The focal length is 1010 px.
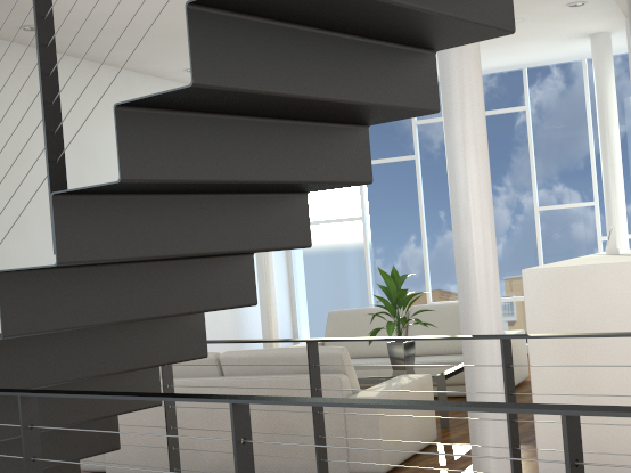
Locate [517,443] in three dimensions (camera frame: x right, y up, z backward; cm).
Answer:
(55, -57, -274)

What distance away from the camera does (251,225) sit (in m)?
2.85

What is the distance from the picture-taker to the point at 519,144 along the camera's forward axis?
8556 mm

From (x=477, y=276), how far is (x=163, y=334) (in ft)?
3.56

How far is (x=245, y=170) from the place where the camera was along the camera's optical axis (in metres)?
2.49

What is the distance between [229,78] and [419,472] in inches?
105

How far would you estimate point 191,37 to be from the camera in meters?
2.04

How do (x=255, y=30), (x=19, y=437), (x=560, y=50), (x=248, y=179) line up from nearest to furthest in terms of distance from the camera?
(x=255, y=30) → (x=248, y=179) → (x=19, y=437) → (x=560, y=50)

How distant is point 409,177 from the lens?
8.95 meters

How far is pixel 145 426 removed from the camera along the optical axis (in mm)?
4780

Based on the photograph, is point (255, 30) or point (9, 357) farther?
point (9, 357)

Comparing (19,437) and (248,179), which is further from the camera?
(19,437)

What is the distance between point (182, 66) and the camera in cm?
727

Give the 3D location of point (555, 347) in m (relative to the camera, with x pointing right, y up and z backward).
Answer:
(0.97, -0.45, -4.06)

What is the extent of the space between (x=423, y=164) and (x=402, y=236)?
0.66 m

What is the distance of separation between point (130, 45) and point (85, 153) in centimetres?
79

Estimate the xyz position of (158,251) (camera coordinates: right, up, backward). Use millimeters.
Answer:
(-399, -38, -2580)

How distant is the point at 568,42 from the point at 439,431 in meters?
3.58

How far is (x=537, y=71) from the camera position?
334 inches

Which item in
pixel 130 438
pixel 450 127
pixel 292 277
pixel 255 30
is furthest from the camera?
pixel 292 277

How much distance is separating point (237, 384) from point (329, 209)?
4.80 metres

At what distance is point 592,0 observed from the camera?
20.5ft

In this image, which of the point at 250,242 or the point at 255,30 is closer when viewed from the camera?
the point at 255,30
